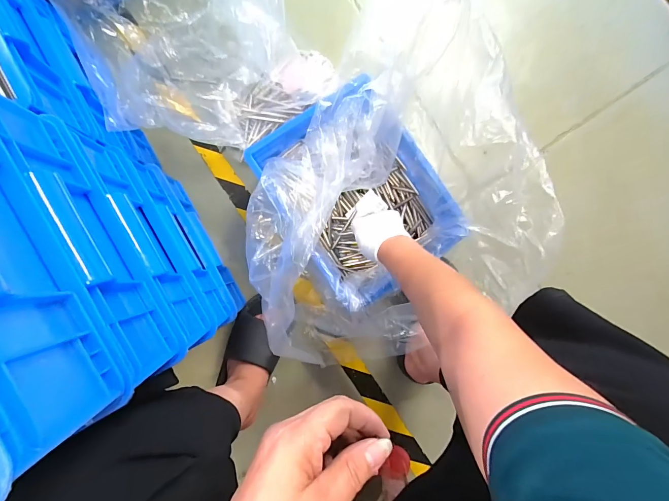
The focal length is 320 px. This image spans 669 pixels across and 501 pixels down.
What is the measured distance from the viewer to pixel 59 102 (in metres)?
0.432

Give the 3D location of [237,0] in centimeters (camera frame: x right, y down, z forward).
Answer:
(-18.6, -47.9, 62.1)

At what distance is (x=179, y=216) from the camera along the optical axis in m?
0.556

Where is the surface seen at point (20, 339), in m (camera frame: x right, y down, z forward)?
(-0.196, 0.056, 0.202)

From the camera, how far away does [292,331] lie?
609mm

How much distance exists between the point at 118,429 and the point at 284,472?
167 millimetres

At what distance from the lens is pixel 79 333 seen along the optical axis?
0.242m

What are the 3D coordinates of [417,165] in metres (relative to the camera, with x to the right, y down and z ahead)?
(0.145, -0.148, 0.562)

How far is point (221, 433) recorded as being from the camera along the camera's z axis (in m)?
0.369

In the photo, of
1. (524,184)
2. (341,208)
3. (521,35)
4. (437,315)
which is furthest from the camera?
(521,35)

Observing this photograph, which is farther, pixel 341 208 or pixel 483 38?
pixel 341 208

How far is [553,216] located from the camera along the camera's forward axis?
46.6cm

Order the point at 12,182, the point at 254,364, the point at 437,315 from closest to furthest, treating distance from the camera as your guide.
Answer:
the point at 12,182 < the point at 437,315 < the point at 254,364

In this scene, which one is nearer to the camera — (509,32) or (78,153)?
(78,153)

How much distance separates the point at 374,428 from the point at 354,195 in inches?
18.88

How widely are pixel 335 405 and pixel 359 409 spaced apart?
0.019 m

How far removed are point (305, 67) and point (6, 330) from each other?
24.28 inches

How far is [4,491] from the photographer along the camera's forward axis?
149 millimetres

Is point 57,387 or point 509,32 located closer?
point 57,387

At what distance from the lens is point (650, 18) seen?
68.7cm

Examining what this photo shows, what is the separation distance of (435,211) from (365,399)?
406 millimetres

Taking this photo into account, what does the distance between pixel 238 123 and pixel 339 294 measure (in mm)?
393

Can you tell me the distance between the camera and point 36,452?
6.84 inches
